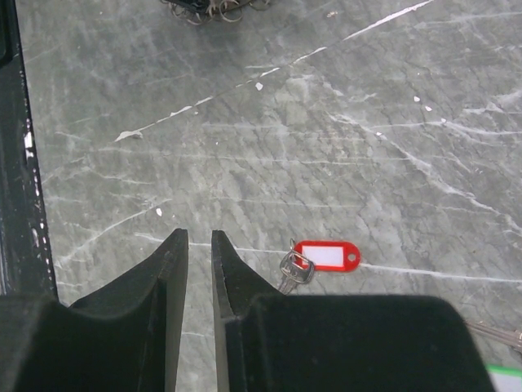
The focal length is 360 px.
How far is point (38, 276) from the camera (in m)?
0.369
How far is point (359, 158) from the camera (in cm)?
26.9
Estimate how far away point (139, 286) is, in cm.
8.6
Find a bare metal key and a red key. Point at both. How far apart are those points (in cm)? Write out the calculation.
Bare metal key: pixel (297, 273), depth ≈ 27.4 cm
Red key: pixel (333, 255), depth ≈ 26.5 cm
Gap across the image ≈ 3.0 cm
Depth gap = 27.4 − 26.5 = 0.9 cm
Total distance = √(gap across the image² + depth gap²) = √(3.0² + 0.9²) = 3.1 cm
